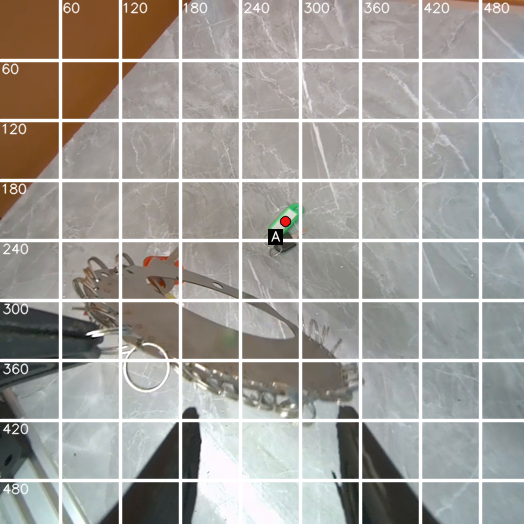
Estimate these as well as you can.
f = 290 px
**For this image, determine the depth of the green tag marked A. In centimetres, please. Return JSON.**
{"result_cm": 33.7}

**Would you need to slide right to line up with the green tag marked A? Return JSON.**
{"result": true}

